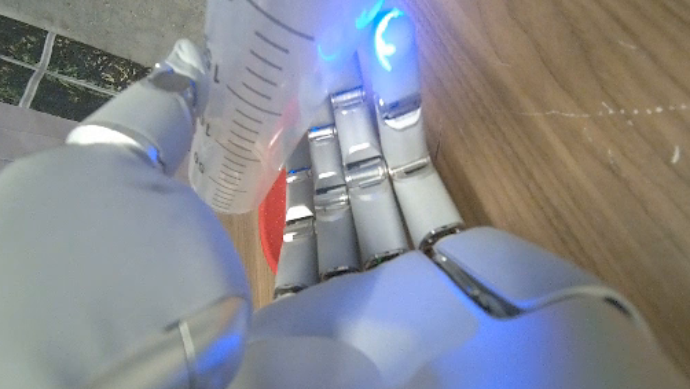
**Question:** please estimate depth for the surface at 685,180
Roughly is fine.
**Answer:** 14 cm

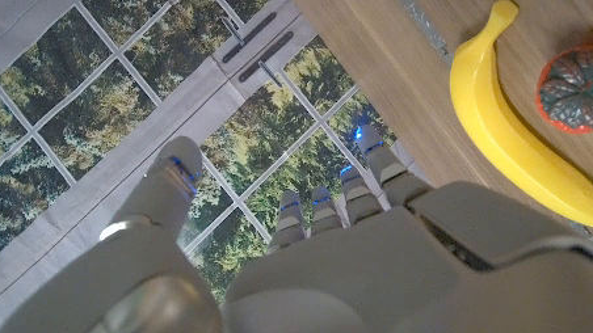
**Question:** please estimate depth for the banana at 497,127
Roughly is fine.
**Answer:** 22 cm

